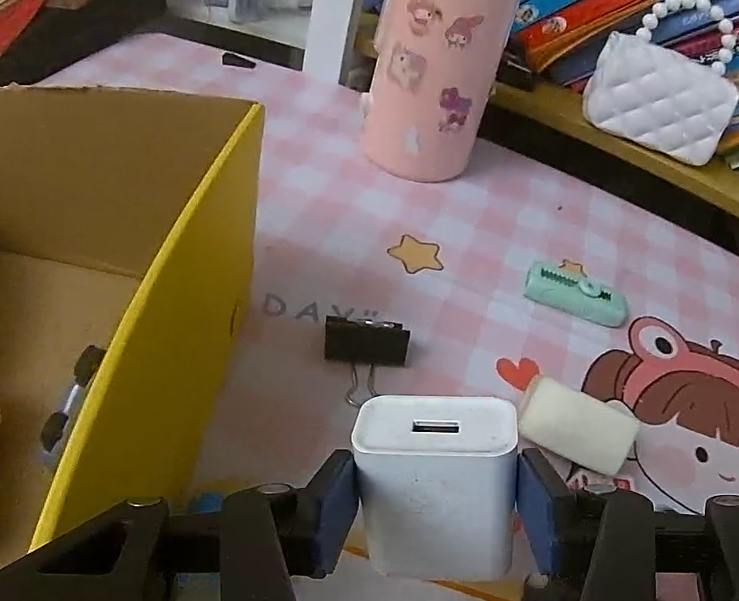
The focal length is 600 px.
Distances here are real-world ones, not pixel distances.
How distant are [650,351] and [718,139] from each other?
23.8 centimetres

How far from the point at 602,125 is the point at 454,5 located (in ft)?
0.654

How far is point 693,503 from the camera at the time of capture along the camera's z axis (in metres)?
0.276

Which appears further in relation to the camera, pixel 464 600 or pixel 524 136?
pixel 524 136

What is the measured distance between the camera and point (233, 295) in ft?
0.889

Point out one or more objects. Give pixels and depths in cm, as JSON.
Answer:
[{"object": "white USB charger", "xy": [433, 471], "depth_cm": 12.9}, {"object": "yellow cardboard box", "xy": [160, 288], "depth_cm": 16.6}]

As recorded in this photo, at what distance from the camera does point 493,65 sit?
1.263 feet

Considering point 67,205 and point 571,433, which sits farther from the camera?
point 67,205

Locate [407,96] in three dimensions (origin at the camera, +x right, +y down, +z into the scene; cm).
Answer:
(2.4, -14.2, 39.6)

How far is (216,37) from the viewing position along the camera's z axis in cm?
59.8

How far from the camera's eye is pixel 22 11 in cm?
45.7

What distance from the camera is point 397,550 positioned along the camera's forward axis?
14.1cm

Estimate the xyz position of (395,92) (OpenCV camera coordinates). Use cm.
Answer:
(1.6, -14.6, 40.0)

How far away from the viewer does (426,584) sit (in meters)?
0.231

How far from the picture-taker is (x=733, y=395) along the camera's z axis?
1.118 feet

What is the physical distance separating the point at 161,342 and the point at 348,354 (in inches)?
5.55

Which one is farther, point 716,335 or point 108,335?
point 716,335

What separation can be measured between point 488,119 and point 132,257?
0.357m
